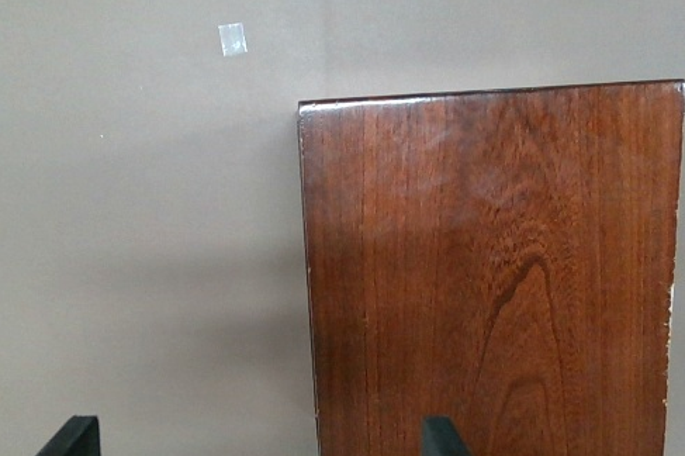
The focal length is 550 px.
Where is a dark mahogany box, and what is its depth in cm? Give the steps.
Position in the image: (497, 307)
Edges: (310, 330), (669, 309)
Apparent size = √((669 − 310)² + (330 − 309)²) = 360 px
Physical size ≈ 25.5 cm
Depth = focal length × physical size / apparent size = 550 × 25.5 / 360 = 39.0 cm
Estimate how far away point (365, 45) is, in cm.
54.8
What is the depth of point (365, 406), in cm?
38.9
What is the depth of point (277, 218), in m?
0.575
